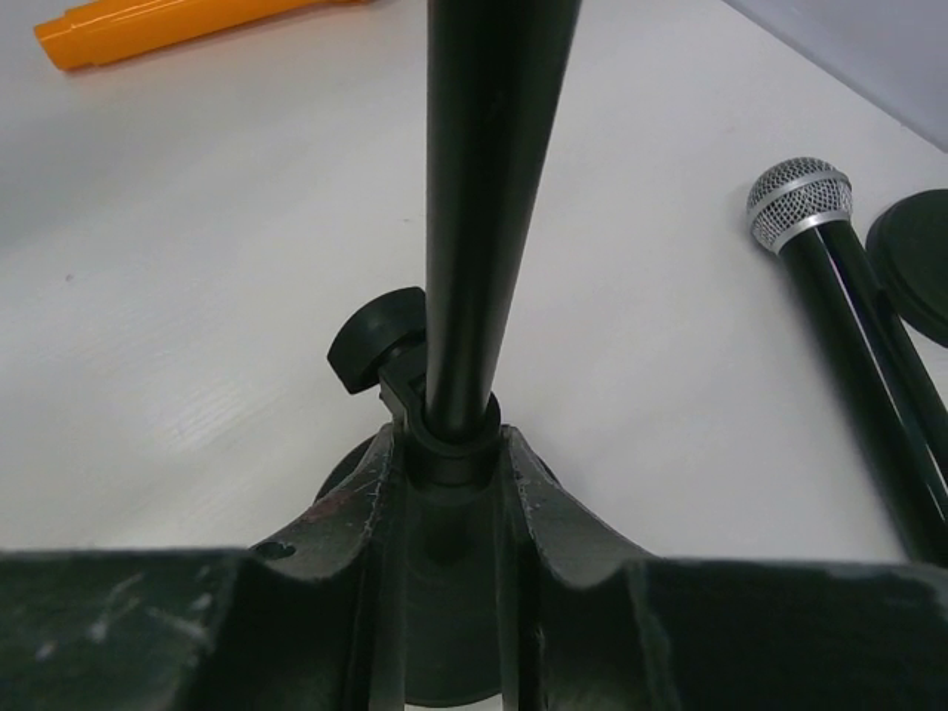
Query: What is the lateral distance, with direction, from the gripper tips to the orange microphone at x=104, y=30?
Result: Maybe 22.0 cm left.
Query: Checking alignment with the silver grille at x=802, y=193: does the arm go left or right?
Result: Looks like right.
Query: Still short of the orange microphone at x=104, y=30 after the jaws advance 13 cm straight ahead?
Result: Yes.
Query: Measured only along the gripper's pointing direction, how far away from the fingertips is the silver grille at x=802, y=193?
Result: I'd say 17.0 cm.
